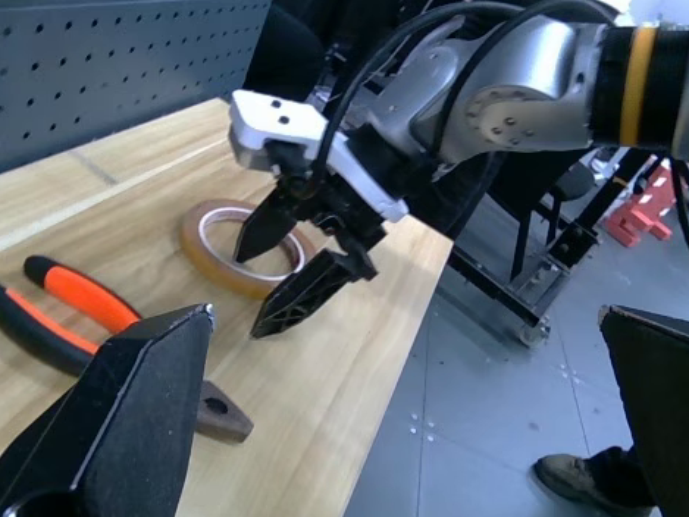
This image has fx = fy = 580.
<question>What's the z-distance of the yellow tape near (200, 253) from the camera?</question>
<answer>0.376 m</answer>
<question>Depth of the spot at pixel (682, 497) from the viewer?</question>
<answer>0.077 m</answer>
<question>Which is at a greater distance from the camera, the spot at pixel (0, 329) or the spot at pixel (72, 55)?</question>
<answer>the spot at pixel (72, 55)</answer>
<question>From the camera, how far is the spot at pixel (3, 428)?</question>
<answer>0.244 m</answer>
